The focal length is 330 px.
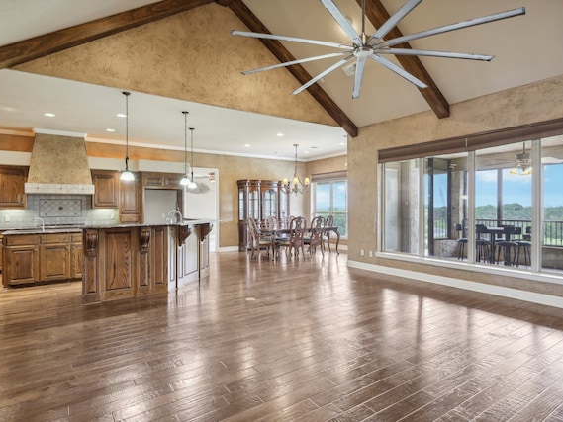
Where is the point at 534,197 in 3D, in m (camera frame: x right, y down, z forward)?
(3.71, -0.20, 4.64)

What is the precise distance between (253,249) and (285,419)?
6.69 metres

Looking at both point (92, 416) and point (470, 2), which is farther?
point (470, 2)

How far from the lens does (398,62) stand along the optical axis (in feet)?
16.8

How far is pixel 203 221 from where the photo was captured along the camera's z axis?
5823 millimetres

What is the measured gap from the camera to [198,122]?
6701mm

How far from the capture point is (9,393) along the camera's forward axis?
2.41 m

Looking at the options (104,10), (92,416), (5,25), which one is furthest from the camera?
(104,10)

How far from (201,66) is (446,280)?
218 inches

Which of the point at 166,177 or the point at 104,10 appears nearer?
the point at 104,10

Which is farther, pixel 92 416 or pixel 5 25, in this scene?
pixel 5 25

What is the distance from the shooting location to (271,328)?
361cm

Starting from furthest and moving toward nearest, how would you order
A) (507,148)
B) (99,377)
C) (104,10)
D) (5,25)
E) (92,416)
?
1. (507,148)
2. (104,10)
3. (5,25)
4. (99,377)
5. (92,416)

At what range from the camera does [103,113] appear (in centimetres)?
601

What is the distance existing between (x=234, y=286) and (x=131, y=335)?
7.36 ft

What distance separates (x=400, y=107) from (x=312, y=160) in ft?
18.7

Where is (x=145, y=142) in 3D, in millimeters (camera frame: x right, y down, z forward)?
(-3649, -1845, 8926)

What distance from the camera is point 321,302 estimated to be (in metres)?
4.53

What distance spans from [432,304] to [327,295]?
1487mm

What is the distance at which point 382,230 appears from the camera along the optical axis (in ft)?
22.6

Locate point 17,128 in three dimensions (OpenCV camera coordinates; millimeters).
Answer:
(-5765, -1797, 7329)

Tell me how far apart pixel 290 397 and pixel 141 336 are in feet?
6.24

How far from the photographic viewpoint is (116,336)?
11.3ft
